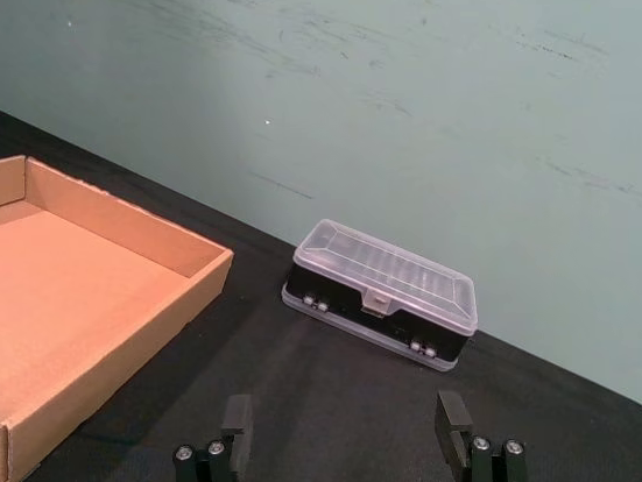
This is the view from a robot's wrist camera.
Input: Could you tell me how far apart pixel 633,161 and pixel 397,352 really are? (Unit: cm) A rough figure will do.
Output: Close to 44 cm.
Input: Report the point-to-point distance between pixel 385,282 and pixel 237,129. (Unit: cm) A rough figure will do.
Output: 47 cm
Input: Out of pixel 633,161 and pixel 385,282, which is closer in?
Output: Pixel 385,282.
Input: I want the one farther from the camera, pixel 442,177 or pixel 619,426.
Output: Looks like pixel 442,177.
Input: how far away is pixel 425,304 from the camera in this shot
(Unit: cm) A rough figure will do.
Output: I'd estimate 36 cm.
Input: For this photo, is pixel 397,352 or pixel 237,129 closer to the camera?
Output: pixel 397,352
